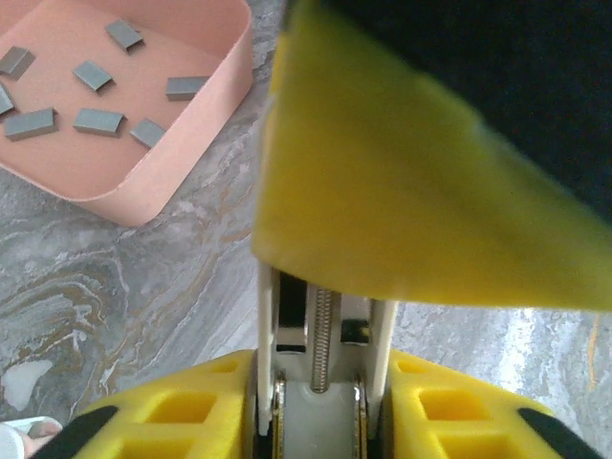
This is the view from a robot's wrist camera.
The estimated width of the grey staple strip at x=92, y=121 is 1.4 cm.
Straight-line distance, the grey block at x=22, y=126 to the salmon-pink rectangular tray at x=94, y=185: 5.9 cm.
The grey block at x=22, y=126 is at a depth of 20.7 cm.
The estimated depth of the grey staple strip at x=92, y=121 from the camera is 20.7 cm.
